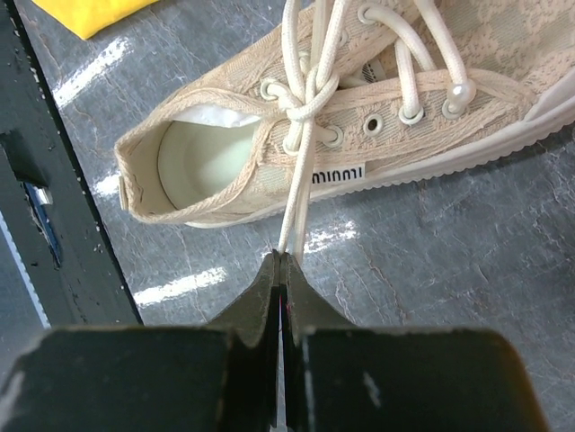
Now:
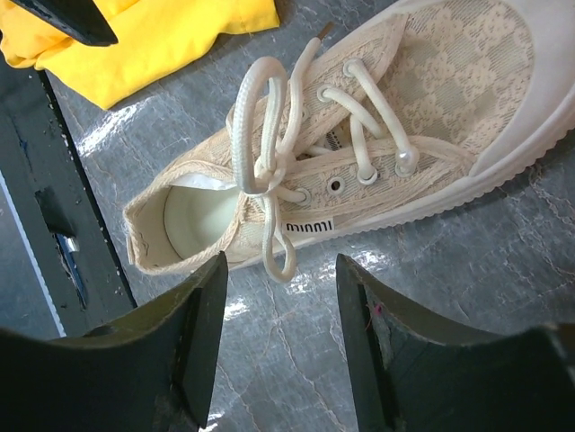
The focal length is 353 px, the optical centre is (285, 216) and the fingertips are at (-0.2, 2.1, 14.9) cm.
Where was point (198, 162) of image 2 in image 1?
[210, 90]
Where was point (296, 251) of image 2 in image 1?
[308, 205]
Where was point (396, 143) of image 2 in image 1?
[451, 75]
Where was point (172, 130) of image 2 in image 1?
[165, 67]
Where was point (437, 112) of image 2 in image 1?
[491, 46]
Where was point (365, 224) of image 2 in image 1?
[392, 175]
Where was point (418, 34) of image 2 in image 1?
out of view
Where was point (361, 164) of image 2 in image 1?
[407, 99]
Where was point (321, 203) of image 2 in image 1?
[354, 145]
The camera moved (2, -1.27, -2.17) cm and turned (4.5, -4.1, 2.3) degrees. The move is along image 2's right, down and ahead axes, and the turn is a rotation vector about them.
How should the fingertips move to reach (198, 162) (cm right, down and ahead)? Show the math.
Match in image 1: (210, 90)
Lens distortion: small
Without the rotation = (210, 90) rotated by (-4.5, 4.1, -2.3) degrees = (233, 124)
Shift in y = 124 - 162 = -38 px
Pixels from centre = 124 - 216 = -92 px
Depth = (focal length · move down - pixels from centre · move ahead) / shift = (353 · (-1.27) - (-92) · (-2.17)) / (-38) = (-448.31 - 199.64) / (-38) = -647.95 / (-38) = 17.1 cm
Right of the camera = (x - centre x) · depth / focal length = (198 - 285) · 17.1 / 353 = -4.2 cm
Down from the camera = (y - centre y) · depth / focal length = (162 - 216) · 17.1 / 353 = -2.6 cm
Offset = (right, down, depth) - fingertips = (-4.2, -2.6, 17.1) - (-0.2, 2.1, 14.9) = (-4.0, -4.7, 2.2) cm
Between the fingers? no
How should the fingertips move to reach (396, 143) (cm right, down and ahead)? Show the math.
Match in image 1: (451, 75)
Lens distortion: small
Without the rotation = (451, 75) rotated by (-4.5, 4.1, -2.3) degrees = (472, 95)
Shift in x = 472 - 396 = 76 px
Pixels from centre = 472 - 285 = 187 px
Depth = (focal length · move right - pixels from centre · move ahead) / shift = (353 · 2 - 187 · (-2.17)) / 76 = (706 - (-405.79)) / 76 = 1111.79 / 76 = 14.6 cm
Right of the camera = (x - centre x) · depth / focal length = (396 - 285) · 14.6 / 353 = 4.6 cm
Down from the camera = (y - centre y) · depth / focal length = (143 - 216) · 14.6 / 353 = -3.0 cm
Offset = (right, down, depth) - fingertips = (4.6, -3.0, 14.6) - (-0.2, 2.1, 14.9) = (4.8, -5.1, -0.3) cm
Between the fingers? no
